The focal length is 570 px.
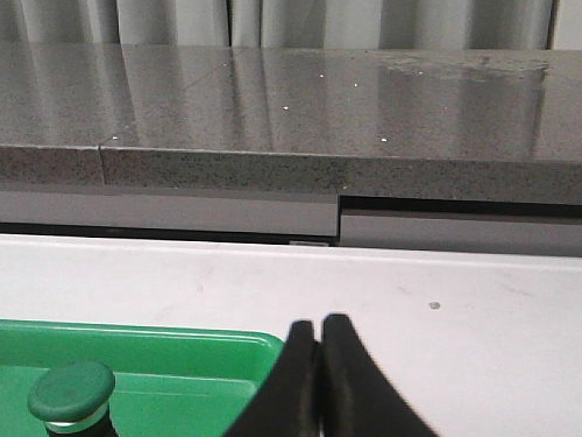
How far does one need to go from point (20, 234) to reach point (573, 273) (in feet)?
1.765

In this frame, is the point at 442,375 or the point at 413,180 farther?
the point at 413,180

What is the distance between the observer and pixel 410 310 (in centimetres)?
46.6

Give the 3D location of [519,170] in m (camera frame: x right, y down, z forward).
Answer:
(0.201, -0.042, 0.496)

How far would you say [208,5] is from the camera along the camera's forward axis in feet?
3.538

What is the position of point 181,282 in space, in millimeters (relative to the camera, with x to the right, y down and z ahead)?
(-97, 56, 512)

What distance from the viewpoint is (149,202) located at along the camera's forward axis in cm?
57.6

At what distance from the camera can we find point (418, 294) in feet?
1.596

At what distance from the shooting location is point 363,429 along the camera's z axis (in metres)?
0.074

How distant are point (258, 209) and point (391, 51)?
0.612 meters

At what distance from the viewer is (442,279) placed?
1.667ft

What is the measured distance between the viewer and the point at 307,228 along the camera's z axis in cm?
57.0

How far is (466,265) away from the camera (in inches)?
20.79

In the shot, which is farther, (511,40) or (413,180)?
(511,40)

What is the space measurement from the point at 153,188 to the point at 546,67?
2.184ft

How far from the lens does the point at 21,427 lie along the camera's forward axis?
0.363m

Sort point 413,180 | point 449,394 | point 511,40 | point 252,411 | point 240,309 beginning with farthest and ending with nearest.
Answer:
point 511,40 > point 413,180 > point 240,309 > point 449,394 > point 252,411

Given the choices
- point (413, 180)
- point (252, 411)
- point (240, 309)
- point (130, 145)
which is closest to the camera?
point (252, 411)

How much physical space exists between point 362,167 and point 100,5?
82.2cm

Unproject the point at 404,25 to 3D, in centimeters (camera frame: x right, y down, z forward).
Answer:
(21.6, -36.8, 108.0)

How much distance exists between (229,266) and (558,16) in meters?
0.827

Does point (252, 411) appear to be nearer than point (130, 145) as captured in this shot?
Yes

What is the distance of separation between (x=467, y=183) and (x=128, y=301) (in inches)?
12.21
